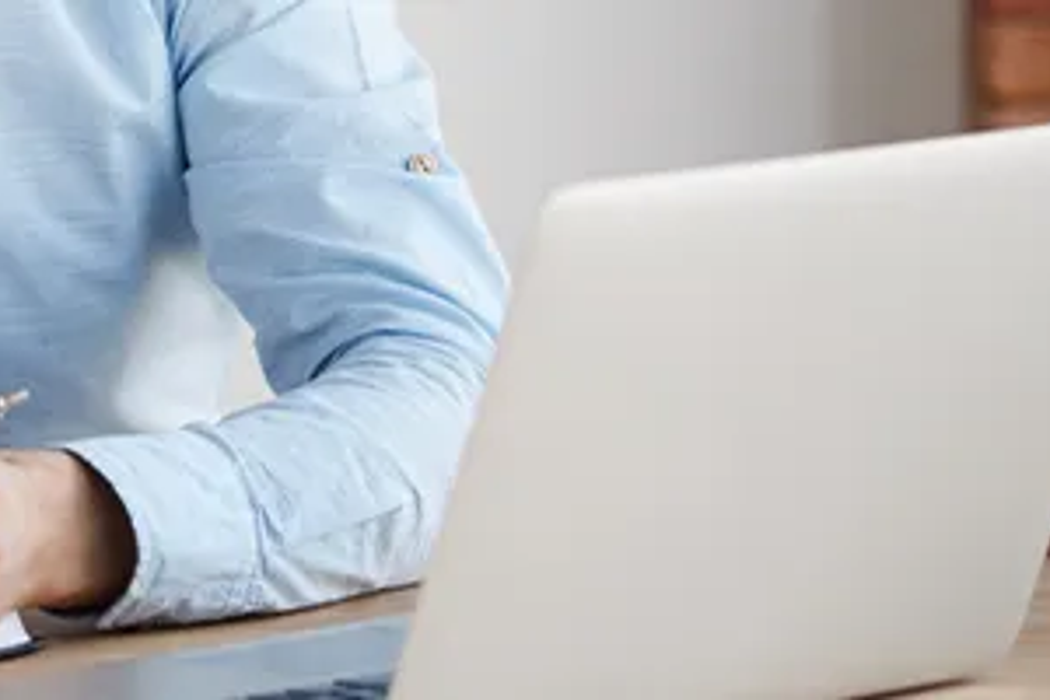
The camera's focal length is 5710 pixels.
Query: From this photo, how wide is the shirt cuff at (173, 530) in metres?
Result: Approx. 0.07 m.
